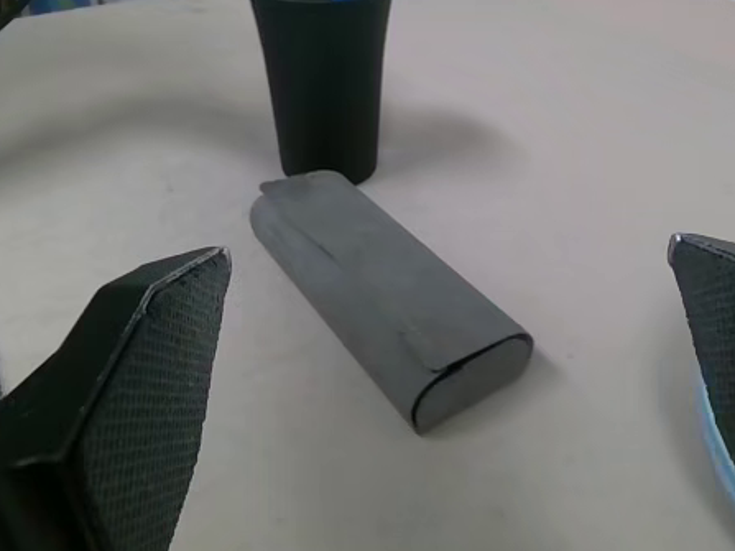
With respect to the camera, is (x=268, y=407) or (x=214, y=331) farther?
(x=268, y=407)

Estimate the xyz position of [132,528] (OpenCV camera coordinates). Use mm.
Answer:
(-24, 26, 69)

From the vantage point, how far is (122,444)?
67mm

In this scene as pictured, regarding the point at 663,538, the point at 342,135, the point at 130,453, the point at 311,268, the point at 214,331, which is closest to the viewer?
the point at 130,453

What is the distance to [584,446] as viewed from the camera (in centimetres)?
23.9

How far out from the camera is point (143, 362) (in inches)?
2.81

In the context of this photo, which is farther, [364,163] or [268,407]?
[364,163]

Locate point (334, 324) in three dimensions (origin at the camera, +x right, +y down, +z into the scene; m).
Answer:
(-0.013, 0.020, 0.280)

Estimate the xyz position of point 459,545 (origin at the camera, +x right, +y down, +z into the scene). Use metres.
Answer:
(0.030, 0.085, 0.213)

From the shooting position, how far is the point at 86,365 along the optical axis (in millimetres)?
66

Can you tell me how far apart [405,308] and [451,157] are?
17.9 cm

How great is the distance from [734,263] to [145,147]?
1.335 feet

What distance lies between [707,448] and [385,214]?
0.559 feet

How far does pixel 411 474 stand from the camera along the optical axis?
0.767 ft

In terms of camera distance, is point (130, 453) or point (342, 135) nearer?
point (130, 453)

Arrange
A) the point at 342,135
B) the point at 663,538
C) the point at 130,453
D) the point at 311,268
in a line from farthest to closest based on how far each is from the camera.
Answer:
the point at 342,135, the point at 311,268, the point at 663,538, the point at 130,453

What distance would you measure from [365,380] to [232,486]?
6.4 cm

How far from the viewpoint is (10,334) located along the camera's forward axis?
30.2 centimetres

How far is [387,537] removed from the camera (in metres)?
0.22

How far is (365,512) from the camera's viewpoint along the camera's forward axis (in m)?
0.22

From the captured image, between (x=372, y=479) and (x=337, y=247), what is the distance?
107mm

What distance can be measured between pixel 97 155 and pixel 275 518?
0.29 m

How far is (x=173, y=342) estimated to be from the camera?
0.261 ft
